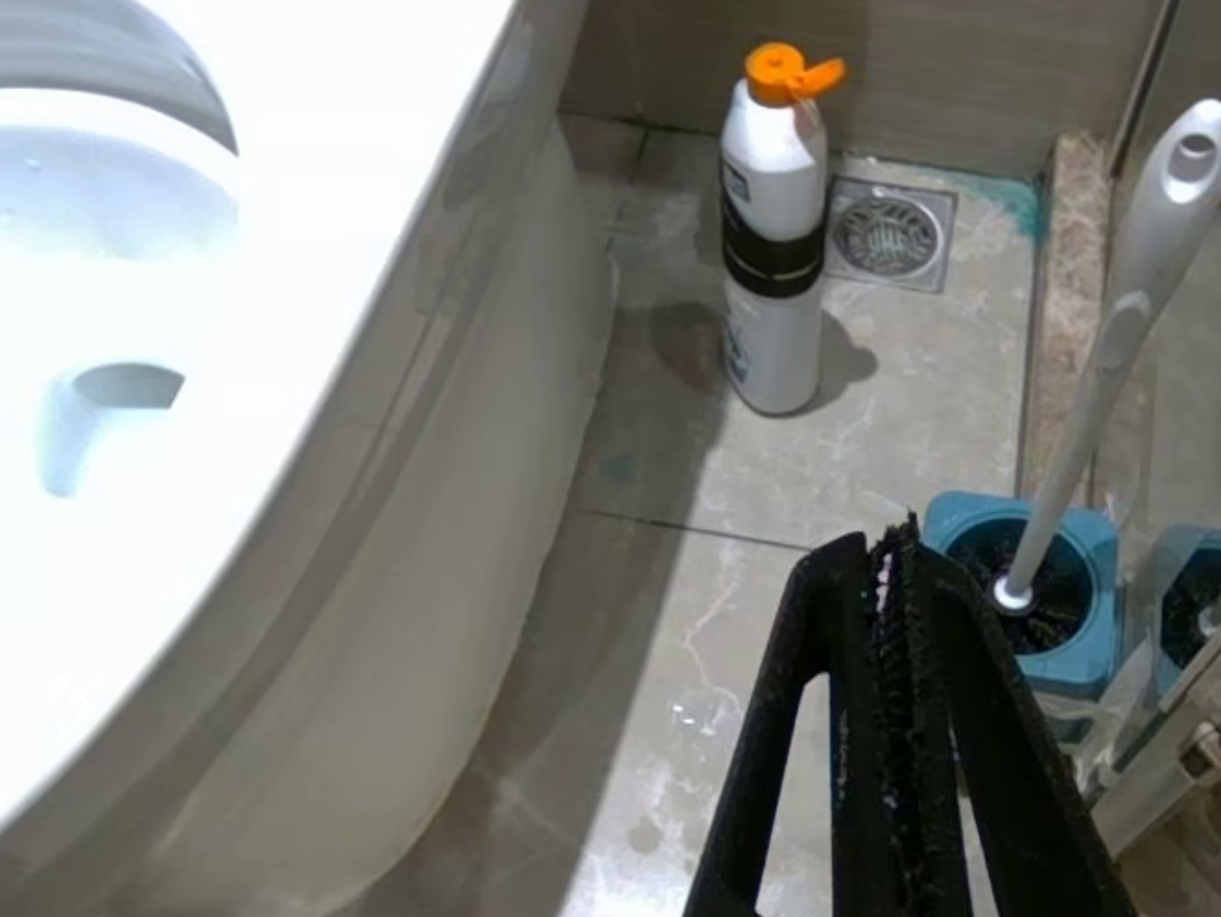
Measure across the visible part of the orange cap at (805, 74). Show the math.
True span ≈ 5.6 cm
Endpoints: (746, 74), (845, 74)
Span in pixels = 845 - 746 = 99 px
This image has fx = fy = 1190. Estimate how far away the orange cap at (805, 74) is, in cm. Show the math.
Distance = focal length · true span / span in pixels = 1190 · 5.6 / 99 = 67.3 cm
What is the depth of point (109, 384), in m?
0.598
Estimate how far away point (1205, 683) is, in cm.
46.6
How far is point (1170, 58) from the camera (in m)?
0.801
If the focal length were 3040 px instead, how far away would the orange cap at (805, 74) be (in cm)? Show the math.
Distance = focal length · true span / span in pixels = 3040 · 5.6 / 99 = 172.0 cm
